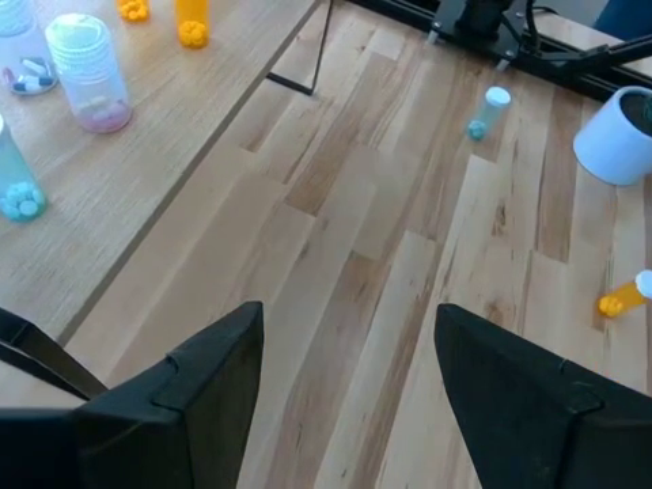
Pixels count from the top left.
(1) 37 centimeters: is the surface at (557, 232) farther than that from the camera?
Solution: Yes
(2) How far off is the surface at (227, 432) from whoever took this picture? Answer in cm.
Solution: ~7.5 centimeters
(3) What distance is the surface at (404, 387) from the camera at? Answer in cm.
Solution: ~38.0 centimeters
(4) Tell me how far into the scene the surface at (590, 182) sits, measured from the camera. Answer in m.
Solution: ~0.548 meters
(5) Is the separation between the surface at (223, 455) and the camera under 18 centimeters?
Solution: Yes
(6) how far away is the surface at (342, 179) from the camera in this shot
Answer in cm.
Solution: ~48.1 centimeters
